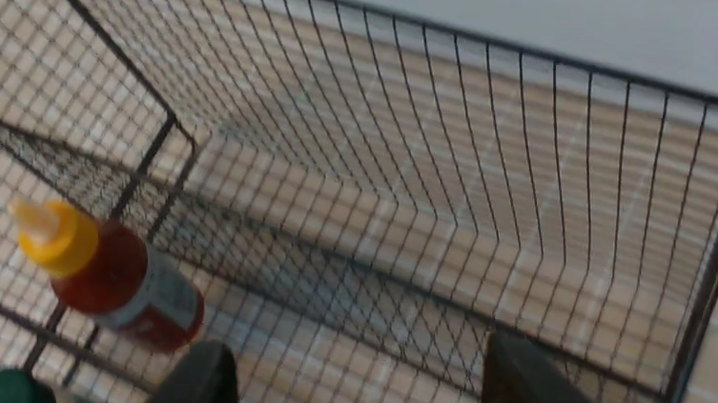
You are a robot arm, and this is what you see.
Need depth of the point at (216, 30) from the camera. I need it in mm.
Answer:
676
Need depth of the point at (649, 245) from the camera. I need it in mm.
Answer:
524
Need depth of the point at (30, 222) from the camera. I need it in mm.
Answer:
402
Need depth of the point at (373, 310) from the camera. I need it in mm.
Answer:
551
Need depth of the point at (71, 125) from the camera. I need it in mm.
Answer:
696
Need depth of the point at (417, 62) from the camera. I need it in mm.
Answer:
625
